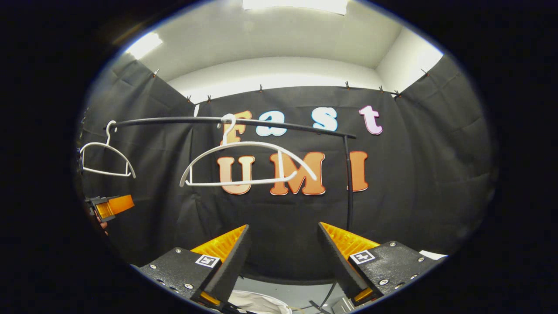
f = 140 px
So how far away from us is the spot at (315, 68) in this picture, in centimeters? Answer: Its depth is about 159.9 cm.
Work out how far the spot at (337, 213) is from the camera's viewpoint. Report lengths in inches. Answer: The depth is 33.4 in.
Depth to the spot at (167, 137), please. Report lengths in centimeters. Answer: The depth is 93.7 cm.
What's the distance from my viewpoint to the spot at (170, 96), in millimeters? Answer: Approximately 886 mm.
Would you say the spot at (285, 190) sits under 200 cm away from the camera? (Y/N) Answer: Y
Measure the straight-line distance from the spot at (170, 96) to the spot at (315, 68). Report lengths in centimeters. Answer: Approximately 191.1 cm.
